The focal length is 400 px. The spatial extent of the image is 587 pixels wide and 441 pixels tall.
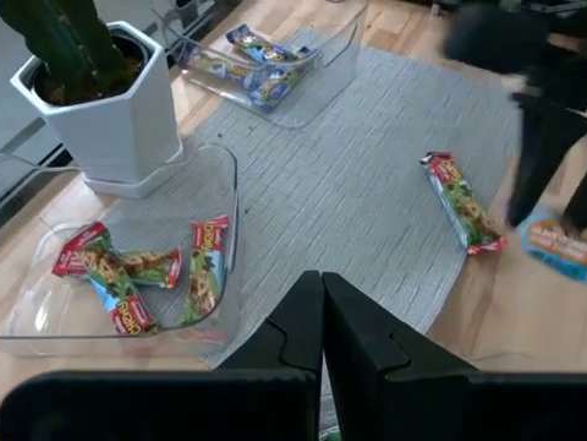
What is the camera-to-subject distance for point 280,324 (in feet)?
0.242

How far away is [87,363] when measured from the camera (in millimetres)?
368

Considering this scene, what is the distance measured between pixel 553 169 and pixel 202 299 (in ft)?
0.983

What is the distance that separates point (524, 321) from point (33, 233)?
530 mm

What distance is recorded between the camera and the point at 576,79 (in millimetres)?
215

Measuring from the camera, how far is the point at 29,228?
18.01 inches

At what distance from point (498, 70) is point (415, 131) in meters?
0.307

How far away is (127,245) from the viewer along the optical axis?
436mm

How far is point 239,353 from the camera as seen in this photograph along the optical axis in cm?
6.4

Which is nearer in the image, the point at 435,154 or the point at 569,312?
the point at 569,312

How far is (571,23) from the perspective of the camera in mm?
596

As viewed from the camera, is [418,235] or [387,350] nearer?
[387,350]

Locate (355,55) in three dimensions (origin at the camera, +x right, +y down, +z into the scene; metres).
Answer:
(0.094, -0.251, 0.605)

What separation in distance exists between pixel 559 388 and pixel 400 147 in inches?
19.10

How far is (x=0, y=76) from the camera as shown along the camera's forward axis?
2298mm

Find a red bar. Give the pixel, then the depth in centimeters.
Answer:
(461, 202), 42.8 centimeters

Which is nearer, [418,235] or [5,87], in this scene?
[418,235]

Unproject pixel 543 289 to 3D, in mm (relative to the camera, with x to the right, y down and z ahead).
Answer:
(243, 67, 384)
